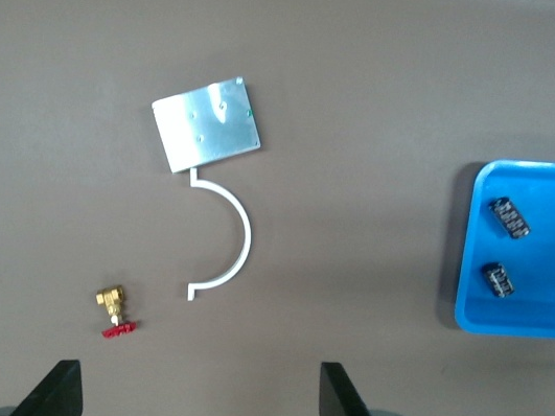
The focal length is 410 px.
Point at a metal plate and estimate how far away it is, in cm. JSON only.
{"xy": [205, 122], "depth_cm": 56.2}
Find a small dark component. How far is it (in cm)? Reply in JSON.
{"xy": [505, 210], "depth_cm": 59.5}
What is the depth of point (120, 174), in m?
0.610
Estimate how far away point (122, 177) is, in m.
0.610
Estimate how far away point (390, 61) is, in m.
0.585
